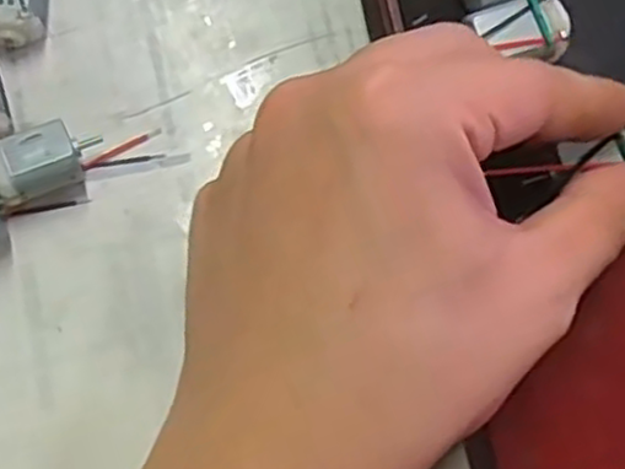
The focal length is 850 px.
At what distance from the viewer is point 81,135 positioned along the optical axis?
0.259 meters

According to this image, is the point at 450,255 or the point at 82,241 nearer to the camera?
the point at 450,255

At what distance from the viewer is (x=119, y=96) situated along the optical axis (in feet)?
0.866

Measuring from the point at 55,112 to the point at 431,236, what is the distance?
143 millimetres

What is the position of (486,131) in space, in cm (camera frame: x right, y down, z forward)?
(3.6, -2.1, 18.1)

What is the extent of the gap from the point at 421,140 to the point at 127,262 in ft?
0.386

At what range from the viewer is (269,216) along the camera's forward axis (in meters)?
0.181

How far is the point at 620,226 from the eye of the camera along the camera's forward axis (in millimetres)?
214

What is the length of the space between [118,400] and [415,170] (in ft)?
0.402

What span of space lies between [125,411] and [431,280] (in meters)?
0.115

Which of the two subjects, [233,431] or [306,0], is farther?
[306,0]

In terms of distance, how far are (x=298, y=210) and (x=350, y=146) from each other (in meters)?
0.017

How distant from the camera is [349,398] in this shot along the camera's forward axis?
0.166 metres

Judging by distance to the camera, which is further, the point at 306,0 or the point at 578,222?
the point at 306,0

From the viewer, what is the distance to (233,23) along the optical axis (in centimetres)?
27.3

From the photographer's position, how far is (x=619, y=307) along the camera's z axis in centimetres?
23.9

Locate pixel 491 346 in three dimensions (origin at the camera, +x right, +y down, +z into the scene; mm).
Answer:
(36, 23, 175)

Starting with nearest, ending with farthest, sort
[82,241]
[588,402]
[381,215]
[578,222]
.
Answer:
[381,215]
[578,222]
[588,402]
[82,241]

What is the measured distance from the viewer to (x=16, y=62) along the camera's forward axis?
0.262m

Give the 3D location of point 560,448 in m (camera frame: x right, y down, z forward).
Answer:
(0.065, 0.056, 0.229)

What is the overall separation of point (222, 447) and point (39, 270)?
0.107m

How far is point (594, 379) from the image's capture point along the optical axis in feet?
0.765

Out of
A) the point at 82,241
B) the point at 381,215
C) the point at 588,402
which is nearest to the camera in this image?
the point at 381,215
